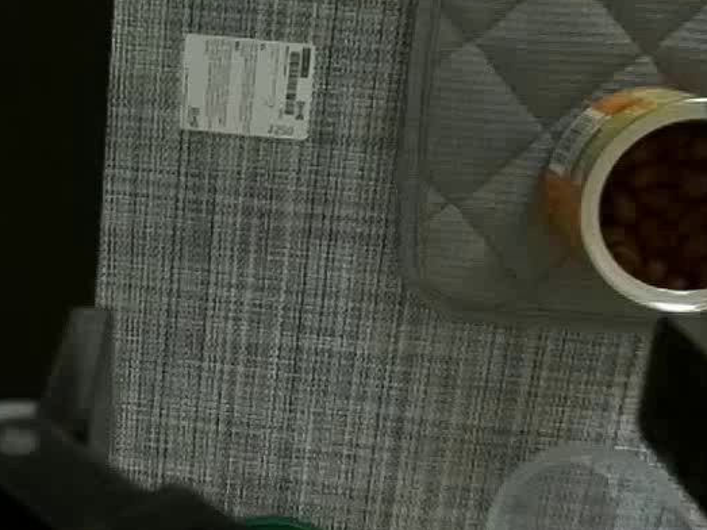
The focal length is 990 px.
(1) How far is pixel 680,102 from where the picture was taken?
A) 1671 millimeters
B) 842 millimeters
C) 214 millimeters
D) 424 millimeters
Solution: D
(2) Can you tell how far pixel 686,107 is from the camera?
A) 709 millimeters
B) 422 millimeters
Solution: B
(3) Tell me which of pixel 231,43 and pixel 479,506 sits nearer to the lens.
A) pixel 231,43
B) pixel 479,506
Solution: A
(4) Let me know the depth of pixel 26,306.
A) 489 millimeters
B) 1047 millimeters
C) 2240 millimeters
Solution: A
(5) Camera-to-pixel 184,413 range?
A) 509 millimeters
B) 857 millimeters
C) 1442 millimeters
D) 303 millimeters
Solution: A
(6) Is pixel 266,431 in excess of 800 millimeters from the lens?
A) Yes
B) No
Solution: B
